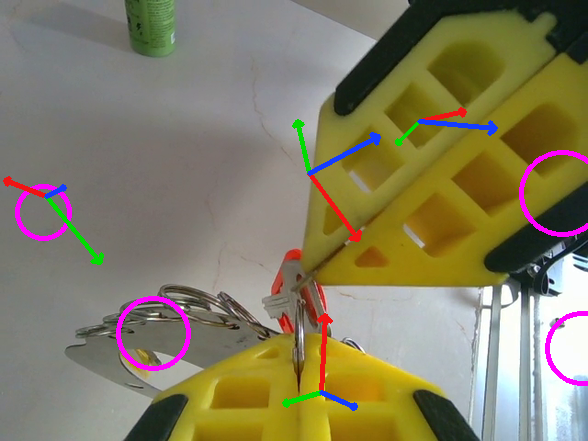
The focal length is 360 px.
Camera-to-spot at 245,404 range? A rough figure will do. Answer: approx. 3 inches
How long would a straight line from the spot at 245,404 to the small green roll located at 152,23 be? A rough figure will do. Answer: approx. 17 inches
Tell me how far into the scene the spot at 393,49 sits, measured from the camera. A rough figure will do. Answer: approx. 3 inches
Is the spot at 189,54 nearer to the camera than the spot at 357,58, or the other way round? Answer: the spot at 189,54
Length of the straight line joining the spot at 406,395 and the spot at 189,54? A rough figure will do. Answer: approx. 18 inches
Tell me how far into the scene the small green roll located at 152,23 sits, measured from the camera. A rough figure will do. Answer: approx. 15 inches
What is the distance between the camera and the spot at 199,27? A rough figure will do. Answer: approx. 18 inches
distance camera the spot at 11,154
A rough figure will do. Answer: approx. 12 inches
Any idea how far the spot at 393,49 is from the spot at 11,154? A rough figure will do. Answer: approx. 14 inches
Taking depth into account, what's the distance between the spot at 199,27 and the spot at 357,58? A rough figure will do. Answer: approx. 9 inches
